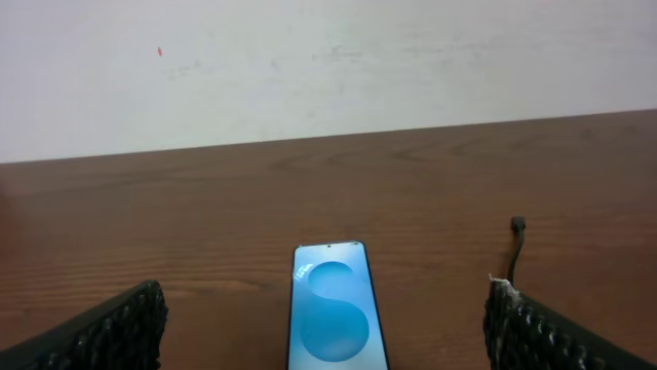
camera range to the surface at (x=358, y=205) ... 43cm
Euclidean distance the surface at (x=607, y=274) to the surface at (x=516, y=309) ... 31cm
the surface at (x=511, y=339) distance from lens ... 8cm
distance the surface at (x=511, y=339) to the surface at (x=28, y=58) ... 70cm
